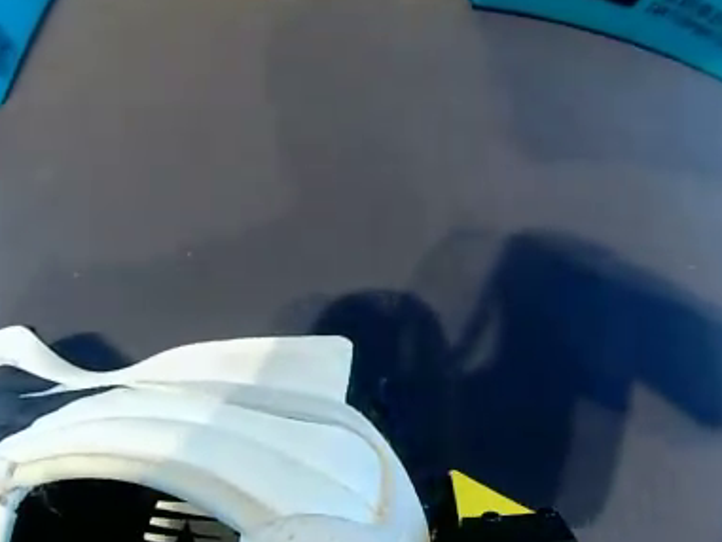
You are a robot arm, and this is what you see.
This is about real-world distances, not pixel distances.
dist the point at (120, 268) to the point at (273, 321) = 0.10 m.
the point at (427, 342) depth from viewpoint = 0.20 m.
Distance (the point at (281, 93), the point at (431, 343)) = 0.17 m.
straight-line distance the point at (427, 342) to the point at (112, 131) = 0.24 m.
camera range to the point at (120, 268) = 0.20 m.
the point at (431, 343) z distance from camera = 0.20 m.
